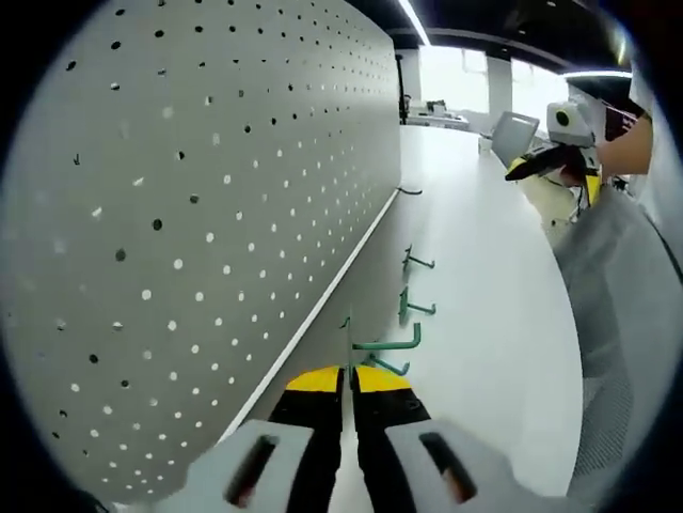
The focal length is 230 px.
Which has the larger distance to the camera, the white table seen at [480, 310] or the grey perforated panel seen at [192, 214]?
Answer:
the white table
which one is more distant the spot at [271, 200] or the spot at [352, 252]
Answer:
the spot at [352, 252]
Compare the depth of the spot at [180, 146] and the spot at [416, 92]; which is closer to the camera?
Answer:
the spot at [180, 146]
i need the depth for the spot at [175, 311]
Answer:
4.0 in
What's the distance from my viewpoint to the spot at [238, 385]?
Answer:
6.2 in
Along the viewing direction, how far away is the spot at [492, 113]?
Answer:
137.8 in
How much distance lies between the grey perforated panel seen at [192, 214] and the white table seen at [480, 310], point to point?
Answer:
11.5 in
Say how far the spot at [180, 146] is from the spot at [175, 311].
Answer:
3.5 in
